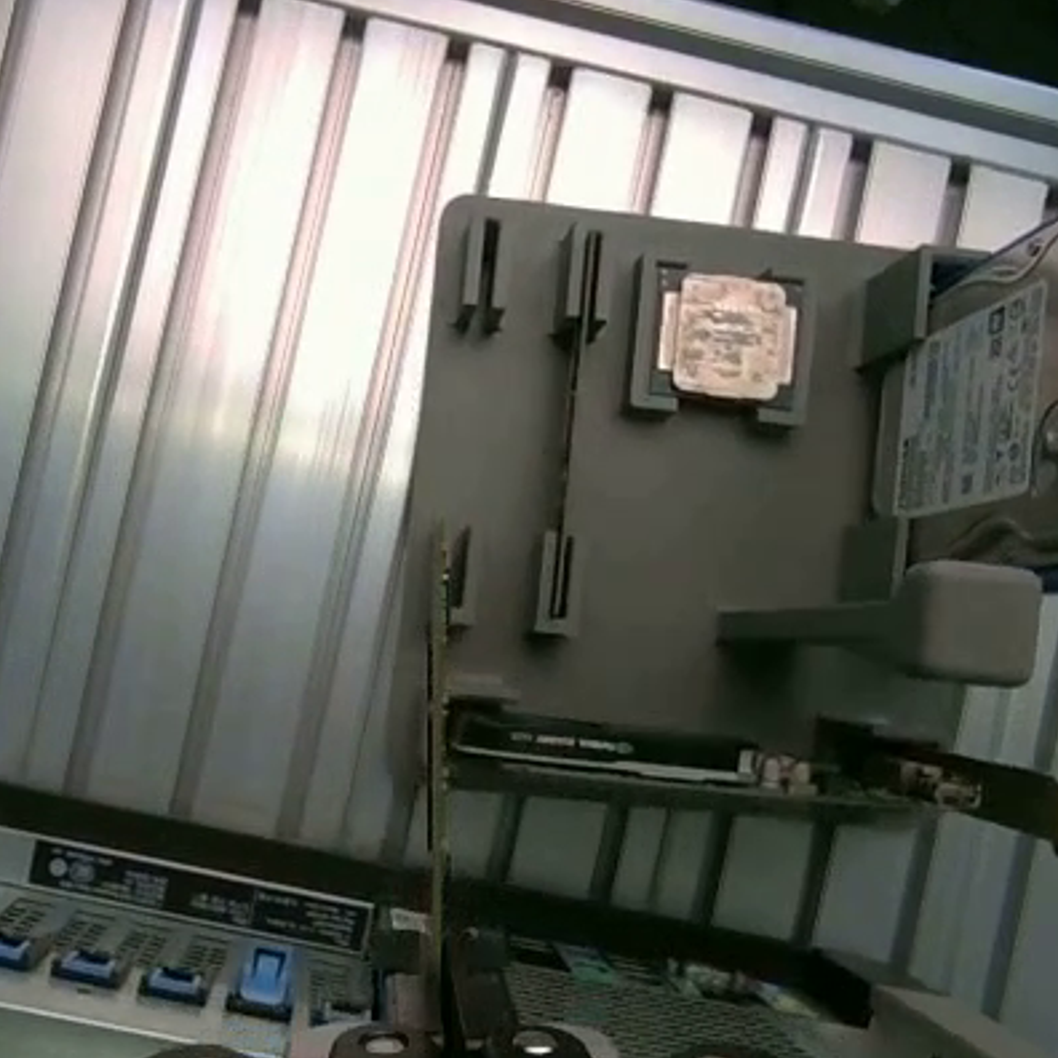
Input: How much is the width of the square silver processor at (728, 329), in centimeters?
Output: 4.9 cm, roughly.
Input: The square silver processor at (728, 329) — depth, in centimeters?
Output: It's 37.5 cm away.
